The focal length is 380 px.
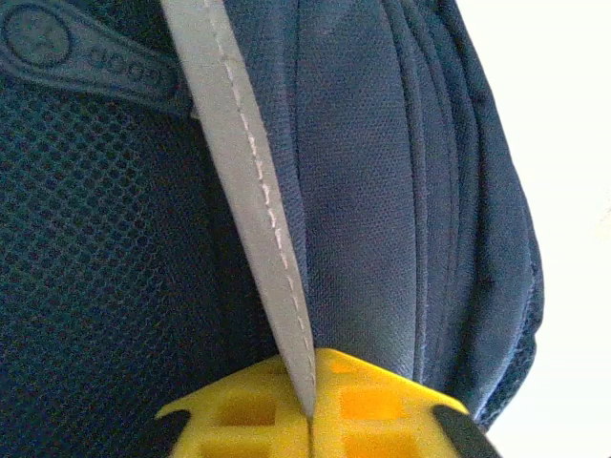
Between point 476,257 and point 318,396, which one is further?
point 476,257

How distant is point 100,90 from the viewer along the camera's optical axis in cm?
7.2

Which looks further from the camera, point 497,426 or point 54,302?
point 497,426

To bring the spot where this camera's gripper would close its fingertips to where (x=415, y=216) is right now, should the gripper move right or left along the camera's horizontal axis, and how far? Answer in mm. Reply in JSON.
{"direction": "right", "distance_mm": 27}

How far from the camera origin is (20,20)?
0.218ft

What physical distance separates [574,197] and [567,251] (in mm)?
38

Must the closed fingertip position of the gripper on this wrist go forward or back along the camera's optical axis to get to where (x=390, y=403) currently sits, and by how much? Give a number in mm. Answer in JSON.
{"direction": "back", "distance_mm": 23}

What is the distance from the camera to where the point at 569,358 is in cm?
29.0

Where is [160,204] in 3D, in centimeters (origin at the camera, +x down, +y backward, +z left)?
(-0.5, -7.9, 3.1)

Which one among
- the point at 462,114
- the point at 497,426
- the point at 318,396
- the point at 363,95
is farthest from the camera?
the point at 497,426

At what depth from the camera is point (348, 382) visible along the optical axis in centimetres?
7.3

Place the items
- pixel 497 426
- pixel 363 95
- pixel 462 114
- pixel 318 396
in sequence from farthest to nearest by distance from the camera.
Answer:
pixel 497 426
pixel 462 114
pixel 363 95
pixel 318 396

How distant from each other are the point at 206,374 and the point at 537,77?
0.226 m

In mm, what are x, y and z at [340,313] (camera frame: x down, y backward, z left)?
(21, -92, -8)

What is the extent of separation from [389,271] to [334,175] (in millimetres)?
27

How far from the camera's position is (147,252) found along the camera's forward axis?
0.079 metres

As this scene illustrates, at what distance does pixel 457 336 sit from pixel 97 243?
0.107m

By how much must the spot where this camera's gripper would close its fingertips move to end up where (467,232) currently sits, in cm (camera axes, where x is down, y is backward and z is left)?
(-3.4, -2.4, -4.9)

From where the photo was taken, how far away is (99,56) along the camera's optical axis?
72 millimetres

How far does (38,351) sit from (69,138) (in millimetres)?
43

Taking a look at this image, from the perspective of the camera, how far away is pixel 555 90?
8.44 inches

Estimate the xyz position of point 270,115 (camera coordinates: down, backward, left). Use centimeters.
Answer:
(-2.2, -7.3, 0.7)

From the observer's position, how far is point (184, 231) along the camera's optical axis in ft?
0.267

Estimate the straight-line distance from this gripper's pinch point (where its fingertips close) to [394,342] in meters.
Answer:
0.022

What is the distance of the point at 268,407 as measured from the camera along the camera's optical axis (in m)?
0.072

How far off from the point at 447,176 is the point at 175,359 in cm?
8.6
